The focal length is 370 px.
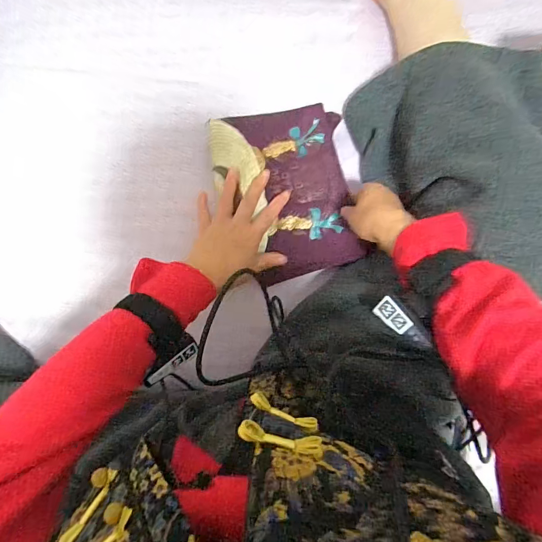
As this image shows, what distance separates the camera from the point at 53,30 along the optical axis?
53.3 cm

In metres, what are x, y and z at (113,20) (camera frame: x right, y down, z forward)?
(-0.225, -0.358, 0.530)

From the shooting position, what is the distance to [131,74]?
1.711ft

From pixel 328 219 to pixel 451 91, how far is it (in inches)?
7.86

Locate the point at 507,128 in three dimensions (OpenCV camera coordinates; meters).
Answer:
(0.235, -0.142, 0.370)

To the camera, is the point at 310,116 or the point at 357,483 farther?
the point at 310,116

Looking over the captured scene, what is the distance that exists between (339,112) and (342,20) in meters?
0.145

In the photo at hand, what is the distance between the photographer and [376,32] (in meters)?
0.537

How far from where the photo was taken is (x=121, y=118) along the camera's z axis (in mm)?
517

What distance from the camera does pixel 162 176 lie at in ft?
1.692

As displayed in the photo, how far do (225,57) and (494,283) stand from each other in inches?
18.43

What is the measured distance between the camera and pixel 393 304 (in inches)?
14.49

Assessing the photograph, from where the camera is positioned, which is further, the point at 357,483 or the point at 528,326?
the point at 528,326

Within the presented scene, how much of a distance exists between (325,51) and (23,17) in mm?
439

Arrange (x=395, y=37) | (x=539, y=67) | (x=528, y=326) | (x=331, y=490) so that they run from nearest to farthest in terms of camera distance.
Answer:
1. (x=331, y=490)
2. (x=528, y=326)
3. (x=539, y=67)
4. (x=395, y=37)

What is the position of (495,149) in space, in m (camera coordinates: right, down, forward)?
(0.219, -0.119, 0.363)

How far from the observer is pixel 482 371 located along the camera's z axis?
28.6 cm

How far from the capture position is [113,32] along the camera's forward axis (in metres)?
0.529

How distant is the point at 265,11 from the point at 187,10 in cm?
11.4

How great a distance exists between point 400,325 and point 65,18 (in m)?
0.616

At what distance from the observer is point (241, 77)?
53.8cm

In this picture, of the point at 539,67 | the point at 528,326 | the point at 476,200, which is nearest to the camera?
the point at 528,326

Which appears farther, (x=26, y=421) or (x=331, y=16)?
(x=331, y=16)
